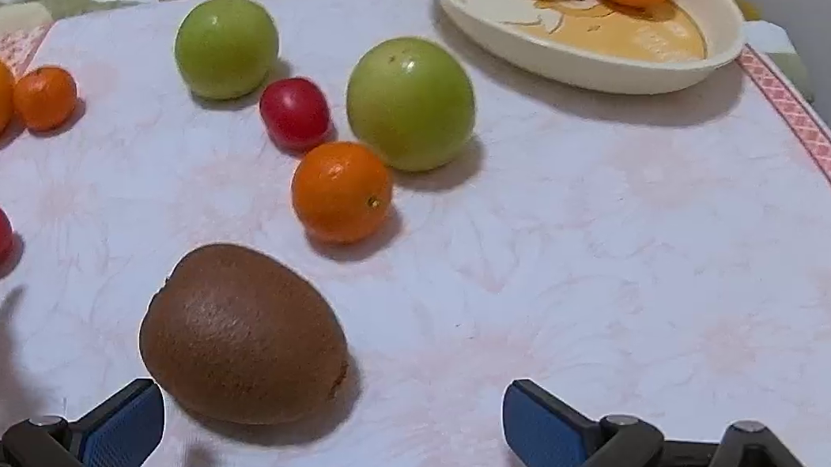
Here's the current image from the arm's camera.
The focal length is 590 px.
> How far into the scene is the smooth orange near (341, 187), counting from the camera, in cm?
20.7 centimetres from the camera.
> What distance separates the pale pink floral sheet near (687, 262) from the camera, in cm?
Roughly 20.8 centimetres from the viewpoint.
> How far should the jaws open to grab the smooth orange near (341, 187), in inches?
1.4 inches or so.
